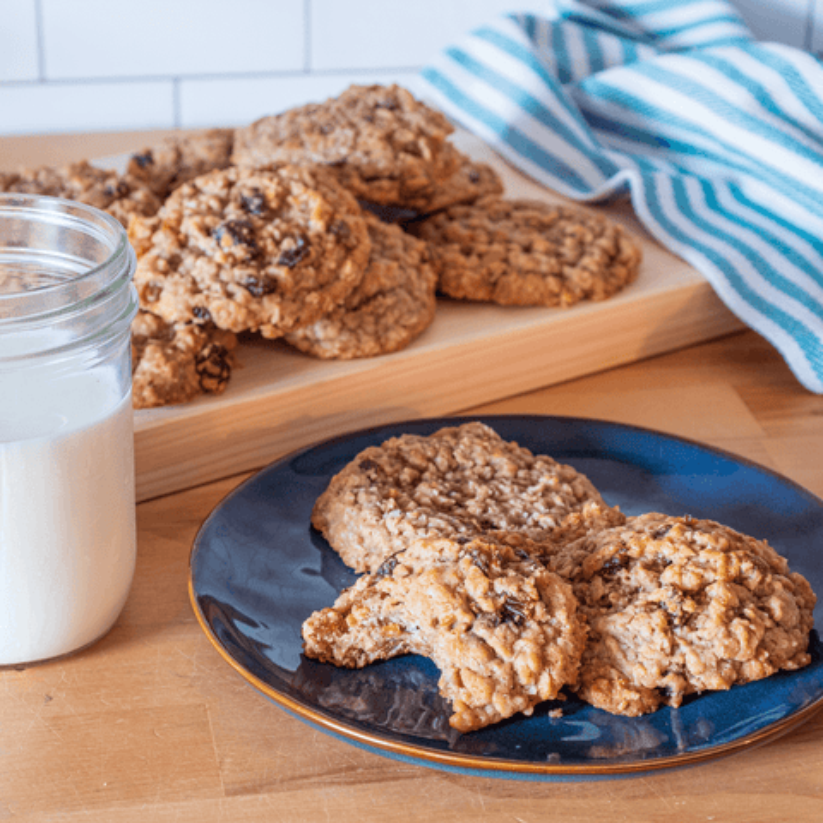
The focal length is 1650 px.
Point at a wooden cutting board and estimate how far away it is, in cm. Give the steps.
Location: (424, 369)
Edge pixels: (136, 451), (702, 282)
Size in pixels = sqrt((702 - 136)**2 + (451 - 282)**2) = 591 px
Actual size ~ 21.0 cm
Distance from the camera = focal length * actual size / size in pixels = 1650 * 21.0 / 591 = 58.6 cm
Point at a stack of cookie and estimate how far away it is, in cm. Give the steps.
Location: (544, 585)
Edge pixels: (314, 523), (808, 640)
Size in pixels = sqrt((808 - 314)**2 + (640 - 523)**2) = 508 px
Actual size ~ 13.5 cm
Distance from the camera = focal length * actual size / size in pixels = 1650 * 13.5 / 508 = 43.8 cm
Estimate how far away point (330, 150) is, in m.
0.594
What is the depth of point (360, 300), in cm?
57.3
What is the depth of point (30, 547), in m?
0.443
